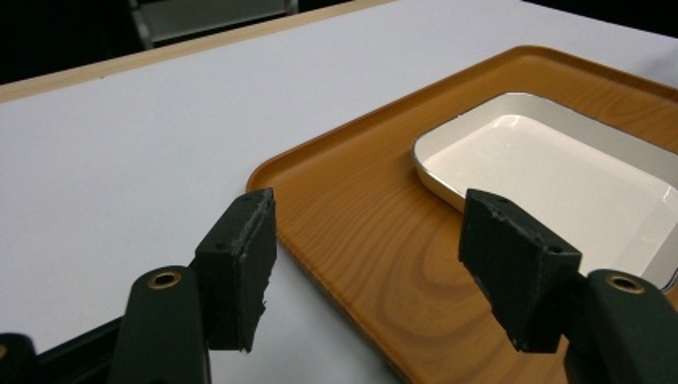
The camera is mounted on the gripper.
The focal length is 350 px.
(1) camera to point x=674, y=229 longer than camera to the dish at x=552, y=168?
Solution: No
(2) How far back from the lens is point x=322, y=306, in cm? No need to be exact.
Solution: The camera is 17 cm from point x=322, y=306.
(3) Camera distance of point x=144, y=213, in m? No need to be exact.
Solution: Roughly 0.22 m from the viewpoint.
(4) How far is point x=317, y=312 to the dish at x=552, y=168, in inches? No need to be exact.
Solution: Best guess: 8 in.
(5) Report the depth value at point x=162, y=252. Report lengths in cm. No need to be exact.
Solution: The camera is 20 cm from point x=162, y=252.
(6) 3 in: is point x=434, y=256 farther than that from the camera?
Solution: Yes
